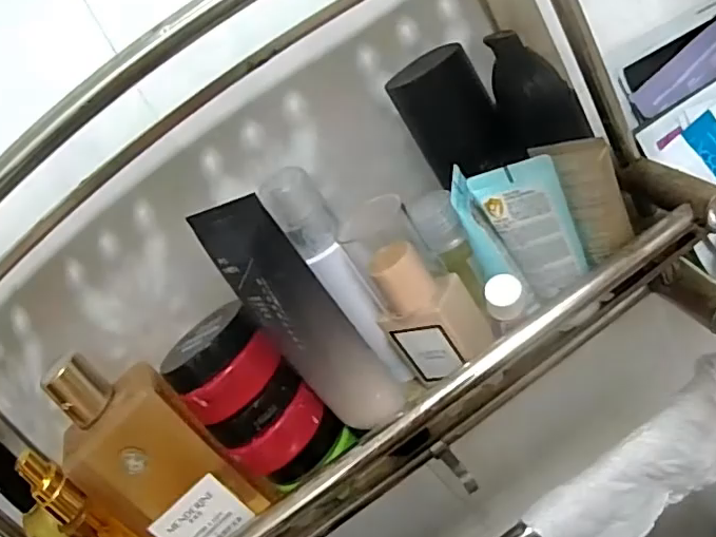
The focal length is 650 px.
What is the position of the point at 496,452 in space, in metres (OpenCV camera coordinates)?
(0.121, 0.165, 0.558)

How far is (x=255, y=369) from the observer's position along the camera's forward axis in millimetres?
328

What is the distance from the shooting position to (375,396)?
1.100ft

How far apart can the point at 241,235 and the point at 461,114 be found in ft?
0.49

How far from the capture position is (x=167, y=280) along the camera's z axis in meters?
0.41

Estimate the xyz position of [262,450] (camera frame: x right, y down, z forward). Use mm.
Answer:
(-54, 94, 334)

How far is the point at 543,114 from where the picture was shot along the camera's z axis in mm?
340

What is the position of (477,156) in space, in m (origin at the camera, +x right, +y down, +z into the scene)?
(0.066, -0.064, 0.362)

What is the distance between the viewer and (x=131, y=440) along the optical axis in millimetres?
307

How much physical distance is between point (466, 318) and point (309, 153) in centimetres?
14.5

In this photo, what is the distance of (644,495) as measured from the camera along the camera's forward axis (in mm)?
376

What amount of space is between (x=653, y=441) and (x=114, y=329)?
0.35 metres

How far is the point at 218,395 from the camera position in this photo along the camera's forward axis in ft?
1.05

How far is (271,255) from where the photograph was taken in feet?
0.93

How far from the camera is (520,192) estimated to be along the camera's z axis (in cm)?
31.5
